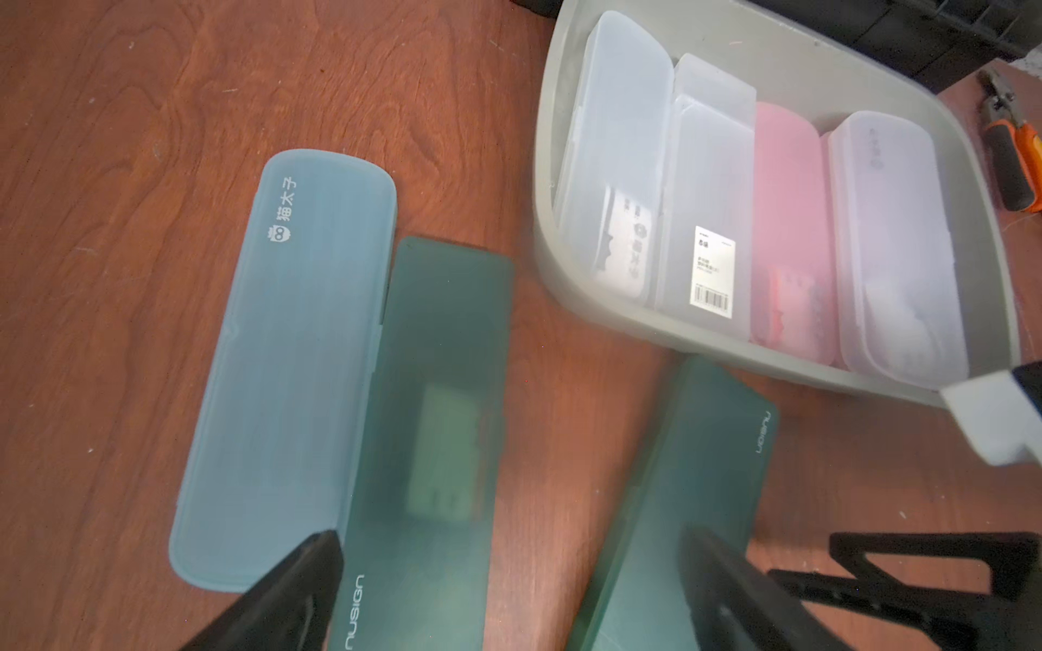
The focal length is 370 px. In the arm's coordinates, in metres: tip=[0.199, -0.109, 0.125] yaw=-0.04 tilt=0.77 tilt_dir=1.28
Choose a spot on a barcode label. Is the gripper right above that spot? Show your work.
Barcode label: at (714, 299)
Spot straight below the gripper: (469, 495)
Offset right in the image ≈ 0.156 m
Offset up in the image ≈ 0.108 m
Image right, in the arm's axes = (cos(yaw), sin(yaw)) = (cos(-0.04), sin(-0.04)) = (0.999, -0.040)
Image up, in the arm's axes = (-sin(yaw), cos(yaw)) = (0.040, 0.999)
Move = offset right * image right + offset up * image up = 0.156 * (0.999, -0.040) + 0.108 * (0.040, 0.999) = (0.160, 0.102) m
Target = tip + move = (0.199, -0.109) + (0.160, 0.102) = (0.359, -0.007) m
Distance to move = sqrt(0.160^2 + 0.102^2) = 0.190 m
Lined up (within 0.02 m)? 0.190 >= 0.02, so no
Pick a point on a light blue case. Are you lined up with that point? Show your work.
Light blue case: at (273, 459)
Spot straight below the gripper: (469, 495)
Offset right in the image ≈ -0.095 m
Offset up in the image ≈ 0.017 m
Image right, in the arm's axes = (cos(yaw), sin(yaw)) = (cos(-0.04), sin(-0.04)) = (0.999, -0.040)
Image up, in the arm's axes = (-sin(yaw), cos(yaw)) = (0.040, 0.999)
Move = offset right * image right + offset up * image up = -0.095 * (0.999, -0.040) + 0.017 * (0.040, 0.999) = (-0.094, 0.021) m
Target = tip + move = (0.199, -0.109) + (-0.094, 0.021) = (0.105, -0.088) m
Distance to move = sqrt((-0.094)^2 + 0.021^2) = 0.096 m
Lined up (within 0.02 m)? 0.096 >= 0.02, so no
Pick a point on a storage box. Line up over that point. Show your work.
Storage box: at (808, 75)
Spot straight below the gripper: (469, 495)
Offset right in the image ≈ 0.269 m
Offset up in the image ≈ 0.298 m
Image right, in the arm's axes = (cos(yaw), sin(yaw)) = (cos(-0.04), sin(-0.04)) = (0.999, -0.040)
Image up, in the arm's axes = (-sin(yaw), cos(yaw)) = (0.040, 0.999)
Move = offset right * image right + offset up * image up = 0.269 * (0.999, -0.040) + 0.298 * (0.040, 0.999) = (0.281, 0.287) m
Target = tip + move = (0.199, -0.109) + (0.281, 0.287) = (0.480, 0.178) m
Distance to move = sqrt(0.281^2 + 0.287^2) = 0.402 m
Lined up before the move (within 0.02 m)? 0.402 >= 0.02, so no
